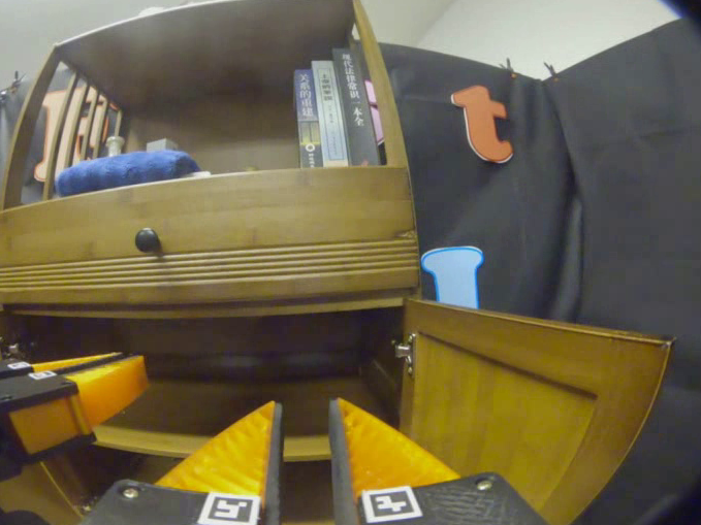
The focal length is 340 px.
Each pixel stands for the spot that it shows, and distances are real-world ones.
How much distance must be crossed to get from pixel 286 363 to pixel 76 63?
2.806 ft

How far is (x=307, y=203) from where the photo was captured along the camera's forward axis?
309mm

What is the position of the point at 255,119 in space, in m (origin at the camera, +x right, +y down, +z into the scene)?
(-0.207, -0.379, 0.675)

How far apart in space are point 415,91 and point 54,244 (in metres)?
0.908

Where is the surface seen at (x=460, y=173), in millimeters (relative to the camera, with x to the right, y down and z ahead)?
(296, -260, 808)

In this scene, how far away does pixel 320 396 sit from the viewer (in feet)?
1.840

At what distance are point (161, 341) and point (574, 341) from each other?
2.352 ft

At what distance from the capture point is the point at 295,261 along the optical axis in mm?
307

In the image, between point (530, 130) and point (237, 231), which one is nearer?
point (237, 231)

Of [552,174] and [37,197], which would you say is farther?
[552,174]

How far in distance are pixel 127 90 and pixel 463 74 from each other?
3.066ft

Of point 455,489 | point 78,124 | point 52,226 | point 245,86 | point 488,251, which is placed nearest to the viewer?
point 455,489

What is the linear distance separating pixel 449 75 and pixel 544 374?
39.10 inches

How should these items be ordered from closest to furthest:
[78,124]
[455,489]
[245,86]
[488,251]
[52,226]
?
[455,489] → [52,226] → [78,124] → [245,86] → [488,251]

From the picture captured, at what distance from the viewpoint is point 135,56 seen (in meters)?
0.418

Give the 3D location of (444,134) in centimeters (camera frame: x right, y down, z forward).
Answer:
(26.2, -38.3, 80.2)

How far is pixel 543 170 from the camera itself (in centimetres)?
86.8

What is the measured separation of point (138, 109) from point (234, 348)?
2.323ft

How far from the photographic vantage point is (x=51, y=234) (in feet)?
0.877

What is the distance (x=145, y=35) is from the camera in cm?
36.5

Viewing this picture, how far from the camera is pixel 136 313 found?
29.4 centimetres

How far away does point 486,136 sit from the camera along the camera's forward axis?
0.831 metres

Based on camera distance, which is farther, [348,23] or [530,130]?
[530,130]
